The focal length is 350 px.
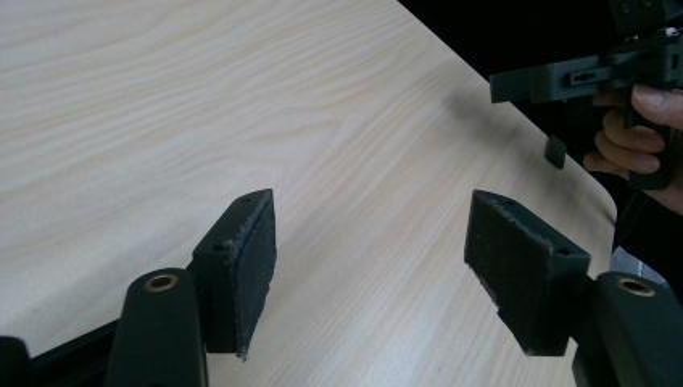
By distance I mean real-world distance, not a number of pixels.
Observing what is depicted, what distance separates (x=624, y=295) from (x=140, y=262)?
6.40 inches

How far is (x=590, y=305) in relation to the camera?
66mm

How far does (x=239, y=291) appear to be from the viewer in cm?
7.2

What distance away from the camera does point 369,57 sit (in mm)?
309

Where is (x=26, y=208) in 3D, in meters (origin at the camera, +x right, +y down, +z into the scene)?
(-0.129, 0.007, 0.142)

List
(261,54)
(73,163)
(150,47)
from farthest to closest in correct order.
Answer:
(261,54)
(150,47)
(73,163)

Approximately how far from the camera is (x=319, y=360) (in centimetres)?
15.8

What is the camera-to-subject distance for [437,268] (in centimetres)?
21.5

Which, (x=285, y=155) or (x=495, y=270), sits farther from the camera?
(x=285, y=155)

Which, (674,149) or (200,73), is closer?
(200,73)

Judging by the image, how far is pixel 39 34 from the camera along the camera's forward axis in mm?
187

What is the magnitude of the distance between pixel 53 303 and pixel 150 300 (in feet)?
0.341

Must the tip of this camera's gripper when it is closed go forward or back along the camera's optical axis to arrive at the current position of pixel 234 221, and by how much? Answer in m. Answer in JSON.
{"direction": "back", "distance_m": 0.031}

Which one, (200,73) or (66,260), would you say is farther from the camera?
(200,73)

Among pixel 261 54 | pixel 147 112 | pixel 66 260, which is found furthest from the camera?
pixel 261 54

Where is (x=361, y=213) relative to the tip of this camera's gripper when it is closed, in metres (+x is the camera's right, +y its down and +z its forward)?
(0.003, 0.006, 0.100)

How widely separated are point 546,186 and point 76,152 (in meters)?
0.351

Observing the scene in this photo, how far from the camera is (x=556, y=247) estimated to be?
0.229ft

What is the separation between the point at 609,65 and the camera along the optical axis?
0.215m

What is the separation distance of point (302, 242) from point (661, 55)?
233 millimetres

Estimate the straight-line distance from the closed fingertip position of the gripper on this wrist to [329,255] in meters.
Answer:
0.083

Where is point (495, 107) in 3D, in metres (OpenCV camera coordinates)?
(0.160, -0.088, 0.356)

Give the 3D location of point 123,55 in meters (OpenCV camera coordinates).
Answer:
(-0.126, -0.080, 0.201)

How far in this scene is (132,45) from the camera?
8.19 inches

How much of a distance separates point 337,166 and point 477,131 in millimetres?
163

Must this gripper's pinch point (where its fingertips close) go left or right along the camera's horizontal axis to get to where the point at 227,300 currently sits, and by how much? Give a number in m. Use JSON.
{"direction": "left", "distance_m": 0.033}

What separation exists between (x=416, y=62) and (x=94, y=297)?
31.4 cm
